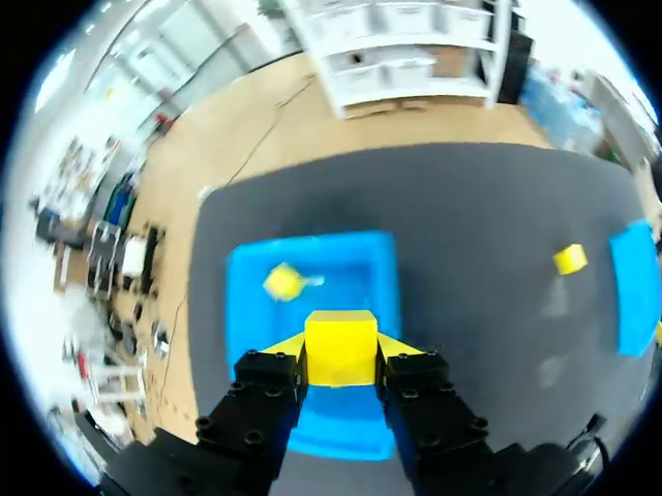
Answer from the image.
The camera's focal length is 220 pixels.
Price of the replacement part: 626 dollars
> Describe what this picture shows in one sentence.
A wide-angle view from a gripper shows a dark tabletop with blue trays and yellow blocks, in a room with a white shelving unit and cluttered work areas.
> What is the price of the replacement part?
The replacement part costs 626 dollars.
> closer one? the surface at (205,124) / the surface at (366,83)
The surface at (366,83)
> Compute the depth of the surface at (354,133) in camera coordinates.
1.212 m
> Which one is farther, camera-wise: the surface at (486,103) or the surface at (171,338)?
The surface at (171,338)
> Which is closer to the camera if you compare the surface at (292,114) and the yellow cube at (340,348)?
The yellow cube at (340,348)
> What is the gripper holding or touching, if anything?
The gripper is holding a yellow cube.
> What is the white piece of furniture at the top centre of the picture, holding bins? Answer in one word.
Shelf
